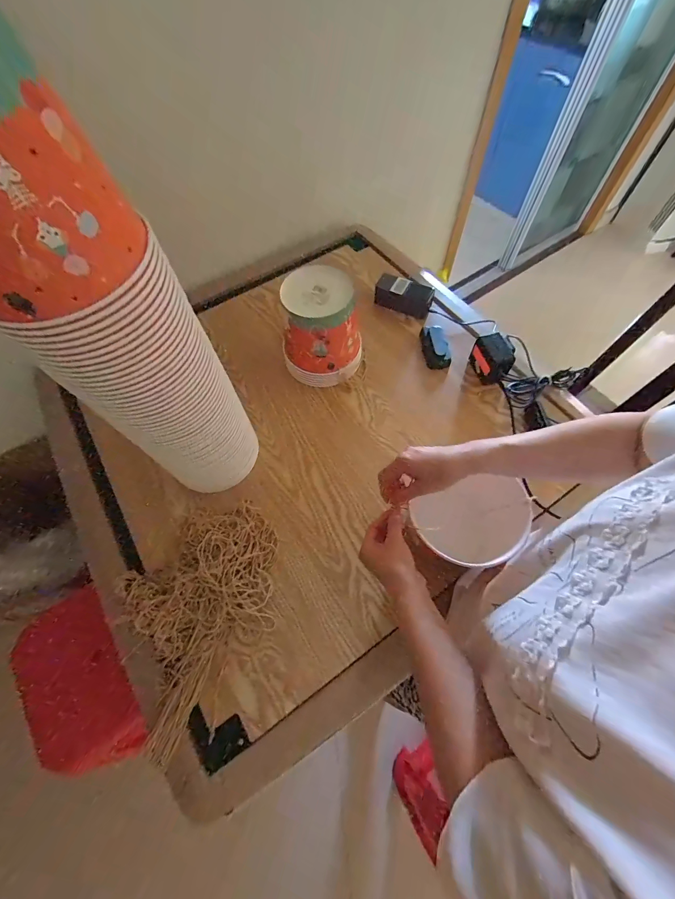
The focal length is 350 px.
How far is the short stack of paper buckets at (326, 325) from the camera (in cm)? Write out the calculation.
Opposite edges: (315, 263), (326, 387)
Actual span ~ 24.2 cm
Apparent span = sqrt((326 - 315)**2 + (387 - 263)**2) = 124 px
Distance from the camera = focal length * actual span / apparent span = 350 * 24.2 / 124 = 68.3 cm
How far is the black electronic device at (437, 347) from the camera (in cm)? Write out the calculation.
Opposite edges: (429, 326), (440, 370)
Actual span ~ 9.9 cm
Apparent span = sqrt((440 - 429)**2 + (370 - 326)**2) = 45 px
Distance from the camera = focal length * actual span / apparent span = 350 * 9.9 / 45 = 77.0 cm
